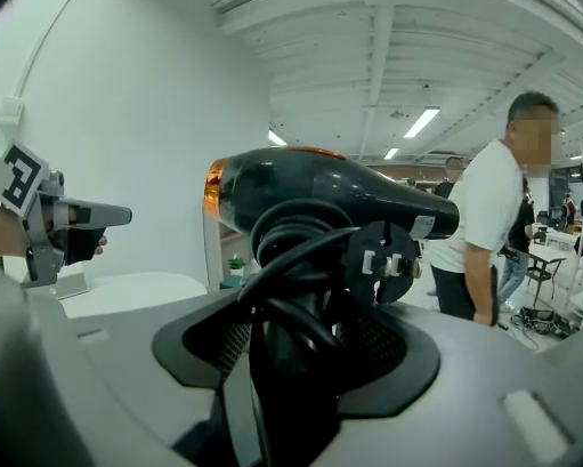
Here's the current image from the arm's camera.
depth of the surface at (403, 200): 0.109 meters
the surface at (413, 70) vs the surface at (218, 71) farther: the surface at (413, 70)
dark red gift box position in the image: can't see any dark red gift box
farther item, the surface at (226, 275) vs the hair dryer @ (320, 190): the surface at (226, 275)
